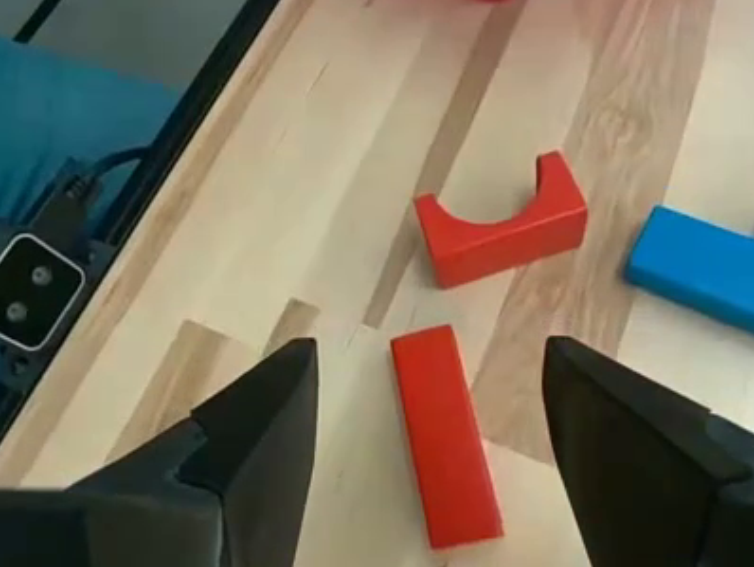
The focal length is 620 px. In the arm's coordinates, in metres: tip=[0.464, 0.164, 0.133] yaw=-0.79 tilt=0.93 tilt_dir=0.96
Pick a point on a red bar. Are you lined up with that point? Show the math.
Red bar: at (446, 433)
Where the gripper would land if it went straight down: (480, 491)
Offset right in the image ≈ -0.010 m
Offset up in the image ≈ 0.020 m
Image right, in the arm's axes = (cos(yaw), sin(yaw)) = (cos(-0.79), sin(-0.79)) = (0.704, -0.710)
Image up, in the arm's axes = (-sin(yaw), cos(yaw)) = (0.710, 0.704)
Move = offset right × image right + offset up × image up = -0.010 × (0.704, -0.710) + 0.020 × (0.710, 0.704) = (0.007, 0.021) m
New position = tip + move = (0.464, 0.164) + (0.007, 0.021) = (0.471, 0.185) m
Length of the move = √(0.007² + 0.021²) = 0.022 m
Lined up (within 0.02 m)? 0.022 ≥ 0.02, so no
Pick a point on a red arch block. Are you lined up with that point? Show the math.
Red arch block: at (499, 232)
Where the gripper would land if it went straight down: (480, 491)
Offset right in the image ≈ 0.017 m
Offset up in the image ≈ 0.088 m
Image right, in the arm's axes = (cos(yaw), sin(yaw)) = (cos(-0.79), sin(-0.79)) = (0.704, -0.710)
Image up, in the arm's axes = (-sin(yaw), cos(yaw)) = (0.710, 0.704)
Move = offset right × image right + offset up × image up = 0.017 × (0.704, -0.710) + 0.088 × (0.710, 0.704) = (0.074, 0.050) m
New position = tip + move = (0.464, 0.164) + (0.074, 0.050) = (0.538, 0.214) m
Length of the move = √(0.074² + 0.050²) = 0.089 m
Lined up (within 0.02 m)? 0.089 ≥ 0.02, so no
